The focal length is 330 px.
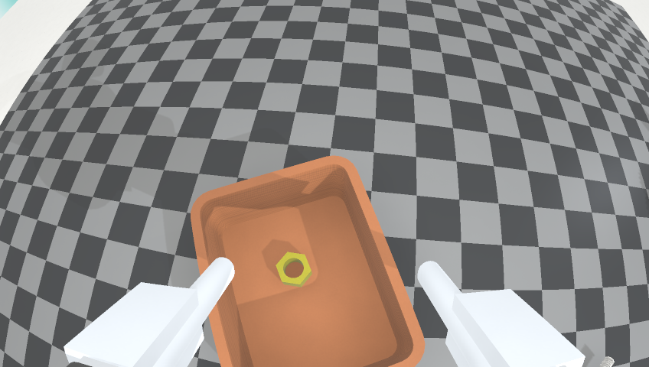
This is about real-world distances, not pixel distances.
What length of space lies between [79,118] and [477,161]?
32.6 cm

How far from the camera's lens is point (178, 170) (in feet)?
0.68

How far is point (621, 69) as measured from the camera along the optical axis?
0.853 feet

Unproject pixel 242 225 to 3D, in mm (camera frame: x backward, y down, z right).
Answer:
(-184, 24, -47)

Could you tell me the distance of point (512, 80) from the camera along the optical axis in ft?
0.79

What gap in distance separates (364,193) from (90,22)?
41.7 cm

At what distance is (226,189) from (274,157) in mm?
59

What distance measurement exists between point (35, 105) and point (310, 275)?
1.110 feet

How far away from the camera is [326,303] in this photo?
16.3 centimetres

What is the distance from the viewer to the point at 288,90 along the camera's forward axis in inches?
9.27

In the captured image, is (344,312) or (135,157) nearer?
(344,312)

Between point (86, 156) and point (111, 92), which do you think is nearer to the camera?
point (86, 156)

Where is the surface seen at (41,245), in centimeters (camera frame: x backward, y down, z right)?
(-18.0, 4.6, -21.2)

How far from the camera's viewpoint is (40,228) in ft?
0.61

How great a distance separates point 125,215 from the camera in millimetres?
191

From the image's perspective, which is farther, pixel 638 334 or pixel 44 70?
pixel 44 70

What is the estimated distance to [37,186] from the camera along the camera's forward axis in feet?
0.67
